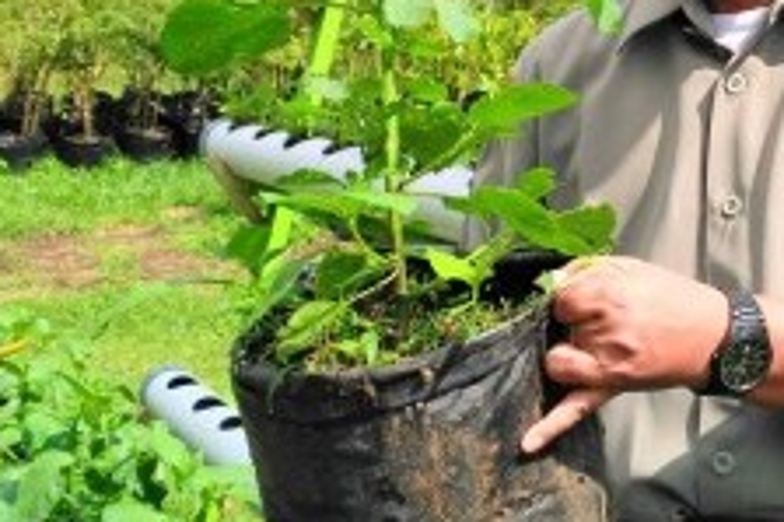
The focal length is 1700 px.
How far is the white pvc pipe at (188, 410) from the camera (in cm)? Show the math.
Endpoints: (149, 376), (250, 461)
Real size ~ 28.2 cm
Size in pixels = sqrt((250 - 149)**2 + (461 - 376)**2) = 132 px
Distance = focal length * real size / size in pixels = 1700 * 28.2 / 132 = 363.2 cm
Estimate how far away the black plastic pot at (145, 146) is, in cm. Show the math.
Endpoints: (117, 143), (174, 143)
Real size ~ 36.3 cm
Size in pixels = 174 - 117 = 57 px
Distance = focal length * real size / size in pixels = 1700 * 36.3 / 57 = 1082.6 cm
